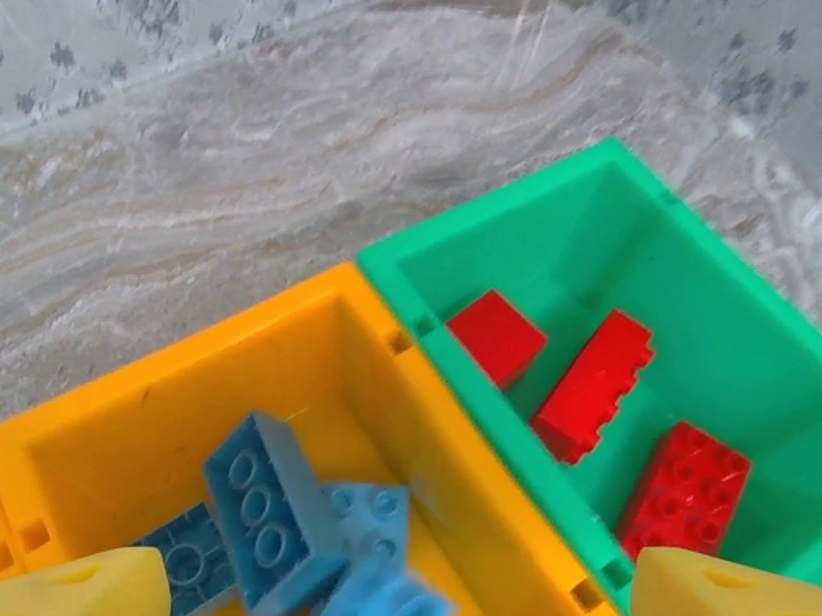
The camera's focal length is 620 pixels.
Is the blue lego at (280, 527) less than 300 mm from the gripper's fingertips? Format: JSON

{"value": true}

